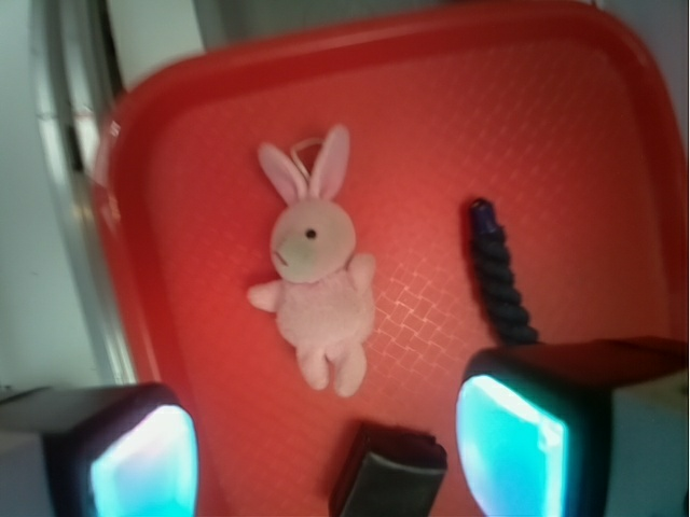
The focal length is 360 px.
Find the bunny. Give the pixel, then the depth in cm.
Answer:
(319,279), 13.7 cm

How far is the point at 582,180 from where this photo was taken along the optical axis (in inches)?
6.73

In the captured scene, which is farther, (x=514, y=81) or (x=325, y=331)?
(x=514, y=81)

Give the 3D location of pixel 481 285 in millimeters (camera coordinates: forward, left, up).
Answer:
(164, -71, -10)

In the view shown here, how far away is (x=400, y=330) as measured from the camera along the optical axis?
16.6 cm

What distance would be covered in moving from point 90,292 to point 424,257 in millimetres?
152

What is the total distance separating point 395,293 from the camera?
16.5cm

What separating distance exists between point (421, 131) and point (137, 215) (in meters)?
0.133

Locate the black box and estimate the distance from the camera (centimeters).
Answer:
(390, 474), 14.8 centimeters

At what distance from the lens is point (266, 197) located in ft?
0.523

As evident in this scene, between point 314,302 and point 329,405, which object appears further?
point 329,405

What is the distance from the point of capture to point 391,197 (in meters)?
0.163

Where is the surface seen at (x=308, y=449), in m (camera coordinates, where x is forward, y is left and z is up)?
(0.166, 0.009, -0.088)

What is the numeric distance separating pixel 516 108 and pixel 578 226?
6.6 centimetres

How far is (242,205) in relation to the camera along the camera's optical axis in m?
0.159

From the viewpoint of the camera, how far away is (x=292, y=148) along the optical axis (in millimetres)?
154

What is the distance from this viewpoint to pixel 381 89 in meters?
0.161

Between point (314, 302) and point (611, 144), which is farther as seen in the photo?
point (611, 144)

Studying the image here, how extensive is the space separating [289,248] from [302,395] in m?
0.076
